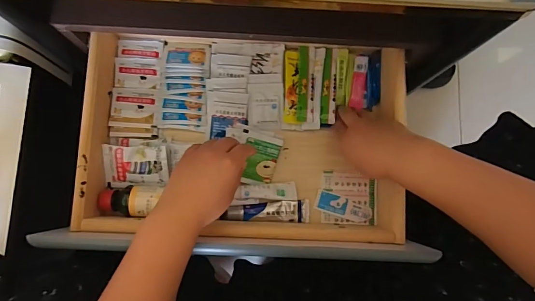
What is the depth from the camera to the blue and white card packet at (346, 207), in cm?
49.2
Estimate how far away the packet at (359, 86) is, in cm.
50.5
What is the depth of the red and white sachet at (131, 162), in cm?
47.5
